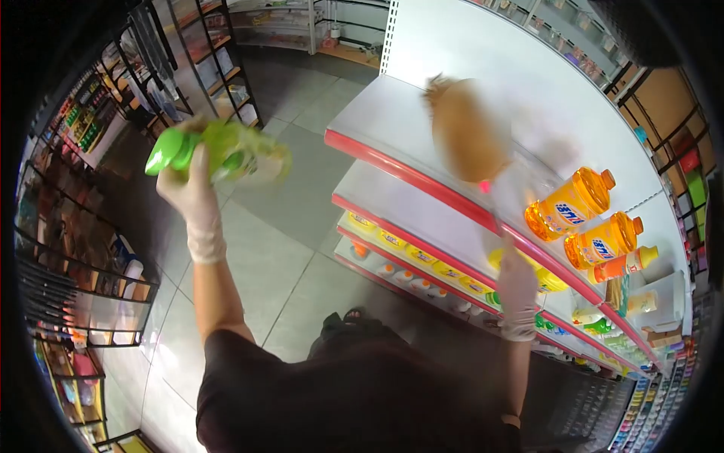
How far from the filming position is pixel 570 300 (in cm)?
67.0

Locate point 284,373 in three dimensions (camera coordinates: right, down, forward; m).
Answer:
(-0.098, 0.163, 0.219)

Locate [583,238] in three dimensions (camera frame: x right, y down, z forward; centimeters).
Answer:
(48.9, 1.6, 36.0)

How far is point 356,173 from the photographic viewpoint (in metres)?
0.74

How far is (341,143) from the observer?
0.45 metres

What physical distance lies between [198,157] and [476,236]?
0.70 m

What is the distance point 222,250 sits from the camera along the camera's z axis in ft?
0.88

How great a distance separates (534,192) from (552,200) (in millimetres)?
115

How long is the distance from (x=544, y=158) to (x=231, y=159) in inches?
27.99

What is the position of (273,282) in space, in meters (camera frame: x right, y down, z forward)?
(-0.566, 0.301, 1.268)

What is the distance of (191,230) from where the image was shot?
0.734 ft

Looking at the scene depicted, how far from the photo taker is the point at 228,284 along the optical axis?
0.952 feet

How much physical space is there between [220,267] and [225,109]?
1.43 m

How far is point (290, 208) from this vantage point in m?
1.46

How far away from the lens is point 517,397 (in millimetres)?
245

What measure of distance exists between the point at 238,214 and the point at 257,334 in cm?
78.7

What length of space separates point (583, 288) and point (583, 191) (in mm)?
314

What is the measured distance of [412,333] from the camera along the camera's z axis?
4.665ft
